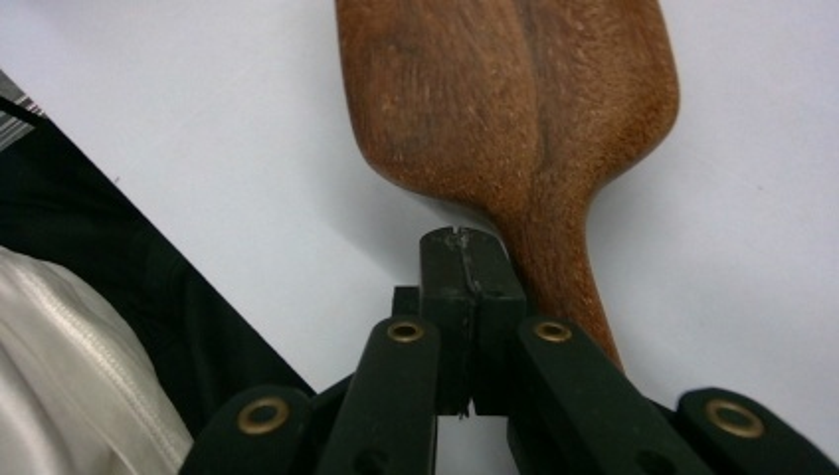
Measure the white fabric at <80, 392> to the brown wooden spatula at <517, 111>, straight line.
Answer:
17.8 centimetres
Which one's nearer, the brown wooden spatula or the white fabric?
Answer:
the brown wooden spatula
